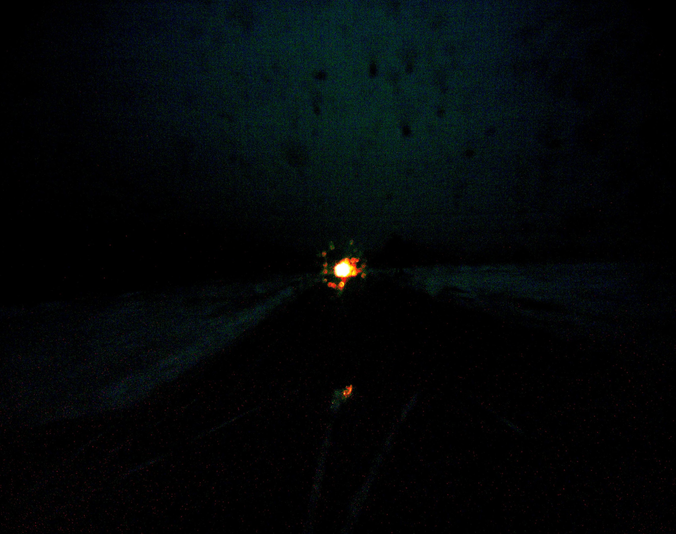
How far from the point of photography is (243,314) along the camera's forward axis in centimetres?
1086

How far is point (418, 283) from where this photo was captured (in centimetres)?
2339

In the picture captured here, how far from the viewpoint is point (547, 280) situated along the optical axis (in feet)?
59.9

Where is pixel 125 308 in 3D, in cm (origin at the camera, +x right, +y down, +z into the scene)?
(-1604, 288, 1778)

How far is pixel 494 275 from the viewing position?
26.6m

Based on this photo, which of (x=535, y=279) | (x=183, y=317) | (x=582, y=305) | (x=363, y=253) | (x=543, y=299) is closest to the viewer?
(x=582, y=305)

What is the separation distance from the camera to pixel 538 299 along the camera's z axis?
10563 millimetres

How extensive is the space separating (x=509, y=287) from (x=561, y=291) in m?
3.04

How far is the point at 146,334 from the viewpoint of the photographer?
8514mm

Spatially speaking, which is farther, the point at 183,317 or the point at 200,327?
the point at 183,317

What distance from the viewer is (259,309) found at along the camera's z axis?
1184cm

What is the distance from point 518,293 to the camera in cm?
1285

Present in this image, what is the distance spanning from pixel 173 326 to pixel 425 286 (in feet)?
57.6

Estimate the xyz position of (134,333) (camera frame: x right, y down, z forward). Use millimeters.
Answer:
(-7432, 2324, 8619)

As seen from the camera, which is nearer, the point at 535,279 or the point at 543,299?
the point at 543,299

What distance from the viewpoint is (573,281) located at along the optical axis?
16.5m

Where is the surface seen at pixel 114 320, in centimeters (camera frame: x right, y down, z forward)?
(-1167, 262, 1232)

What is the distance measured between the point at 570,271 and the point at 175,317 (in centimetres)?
3411

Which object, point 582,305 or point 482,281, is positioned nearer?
point 582,305

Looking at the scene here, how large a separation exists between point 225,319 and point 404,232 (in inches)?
942

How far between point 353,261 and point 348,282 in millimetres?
37084

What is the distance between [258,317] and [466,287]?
47.1ft

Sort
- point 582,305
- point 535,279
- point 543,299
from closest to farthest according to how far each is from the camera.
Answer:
point 582,305, point 543,299, point 535,279
